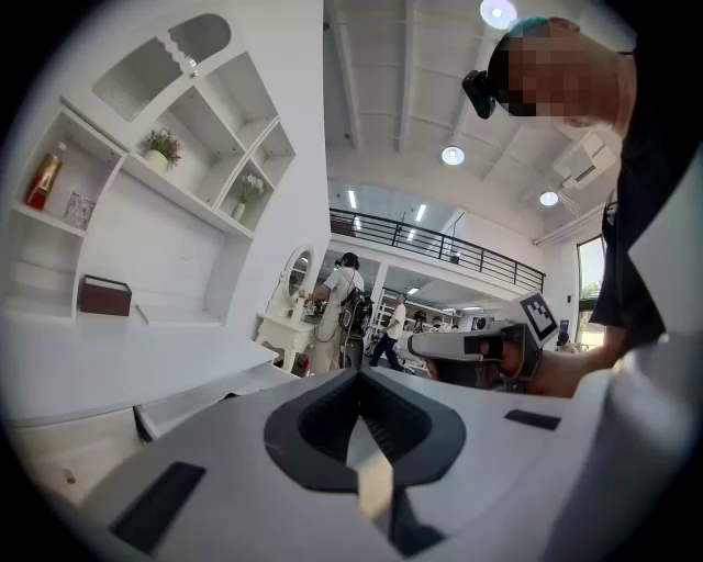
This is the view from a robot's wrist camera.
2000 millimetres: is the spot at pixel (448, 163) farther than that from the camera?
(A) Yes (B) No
(A) Yes
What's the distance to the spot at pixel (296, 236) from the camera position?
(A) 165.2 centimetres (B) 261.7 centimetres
(A) 165.2 centimetres
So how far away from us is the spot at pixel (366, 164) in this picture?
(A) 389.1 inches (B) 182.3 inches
(B) 182.3 inches
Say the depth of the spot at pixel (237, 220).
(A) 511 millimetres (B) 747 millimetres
(B) 747 millimetres
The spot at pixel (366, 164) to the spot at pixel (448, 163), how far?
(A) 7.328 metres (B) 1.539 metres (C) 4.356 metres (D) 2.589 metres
(D) 2.589 metres
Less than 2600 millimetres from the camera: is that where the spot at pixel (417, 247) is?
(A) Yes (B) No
(B) No
